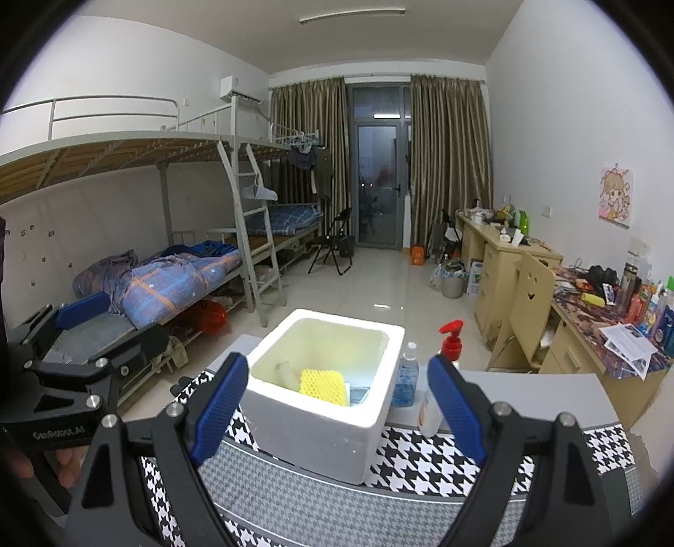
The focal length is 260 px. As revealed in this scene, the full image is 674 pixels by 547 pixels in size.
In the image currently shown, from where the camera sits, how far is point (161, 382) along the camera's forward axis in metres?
1.27

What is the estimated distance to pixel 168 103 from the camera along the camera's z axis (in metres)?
1.65

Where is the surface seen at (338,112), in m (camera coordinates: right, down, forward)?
(0.014, -2.465, 3.062)

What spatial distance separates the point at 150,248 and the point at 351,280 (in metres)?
2.10

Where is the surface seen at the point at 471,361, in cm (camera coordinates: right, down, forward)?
(88.9, 50.0, 151.0)

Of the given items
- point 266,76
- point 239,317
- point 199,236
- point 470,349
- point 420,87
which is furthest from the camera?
point 266,76

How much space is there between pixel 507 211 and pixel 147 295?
3.02 m

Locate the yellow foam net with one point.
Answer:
[324, 381]

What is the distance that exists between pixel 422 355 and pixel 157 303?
62.58 inches

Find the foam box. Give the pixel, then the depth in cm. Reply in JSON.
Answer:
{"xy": [329, 425], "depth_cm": 21.6}

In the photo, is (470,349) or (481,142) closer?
(470,349)

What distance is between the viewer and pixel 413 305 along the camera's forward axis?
2233 mm

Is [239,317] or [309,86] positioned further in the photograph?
[309,86]

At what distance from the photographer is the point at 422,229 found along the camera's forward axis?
11.132 feet

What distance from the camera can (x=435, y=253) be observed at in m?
3.18

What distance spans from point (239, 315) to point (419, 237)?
2.57 meters

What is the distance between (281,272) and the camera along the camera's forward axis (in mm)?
3004

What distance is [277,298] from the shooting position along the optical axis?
238.6cm

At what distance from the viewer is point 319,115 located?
312.5cm
